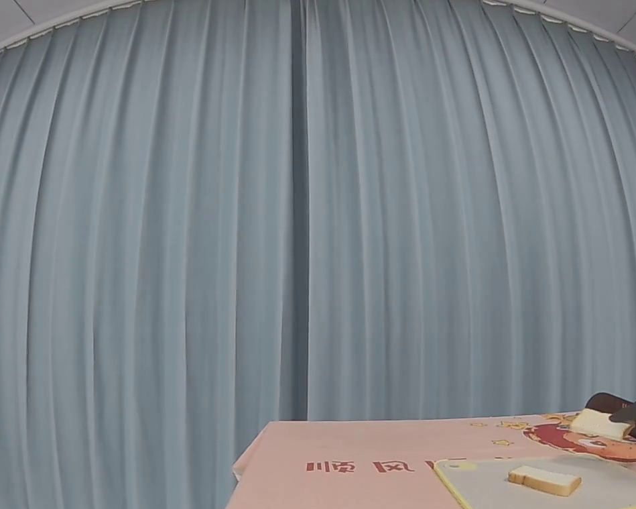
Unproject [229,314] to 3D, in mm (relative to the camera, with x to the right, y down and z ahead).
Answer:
(-320, 209, 1226)

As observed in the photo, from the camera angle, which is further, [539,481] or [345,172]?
[345,172]

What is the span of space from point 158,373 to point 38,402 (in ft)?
1.990

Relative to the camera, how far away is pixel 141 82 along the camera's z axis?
1.569 meters

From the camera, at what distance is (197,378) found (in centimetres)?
119.4

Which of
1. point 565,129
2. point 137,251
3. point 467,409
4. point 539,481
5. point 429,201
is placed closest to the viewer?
point 539,481

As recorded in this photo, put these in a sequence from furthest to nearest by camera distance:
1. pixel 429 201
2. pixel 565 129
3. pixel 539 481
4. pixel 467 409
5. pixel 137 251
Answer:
pixel 565 129, pixel 429 201, pixel 137 251, pixel 467 409, pixel 539 481

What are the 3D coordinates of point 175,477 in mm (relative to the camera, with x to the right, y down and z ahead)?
(-549, 842, 1082)

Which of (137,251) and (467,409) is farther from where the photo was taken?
(137,251)

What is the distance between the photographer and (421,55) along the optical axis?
166.1cm

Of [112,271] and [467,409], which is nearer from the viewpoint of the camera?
[467,409]

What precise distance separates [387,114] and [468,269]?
2.455 feet

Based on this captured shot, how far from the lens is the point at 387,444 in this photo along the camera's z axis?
1.663ft

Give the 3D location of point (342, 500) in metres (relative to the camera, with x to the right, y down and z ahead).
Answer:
(0.030, 0.243, 0.292)

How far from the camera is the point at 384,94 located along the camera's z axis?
157.7 centimetres

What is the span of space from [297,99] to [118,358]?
132.1cm

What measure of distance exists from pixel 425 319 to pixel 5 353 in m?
1.831

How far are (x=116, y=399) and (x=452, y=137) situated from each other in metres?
1.774

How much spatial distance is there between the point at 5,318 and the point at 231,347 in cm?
111.8

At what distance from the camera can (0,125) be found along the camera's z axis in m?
1.489

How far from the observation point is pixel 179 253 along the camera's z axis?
4.282 feet

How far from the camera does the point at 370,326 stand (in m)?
1.253

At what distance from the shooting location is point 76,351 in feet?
3.921
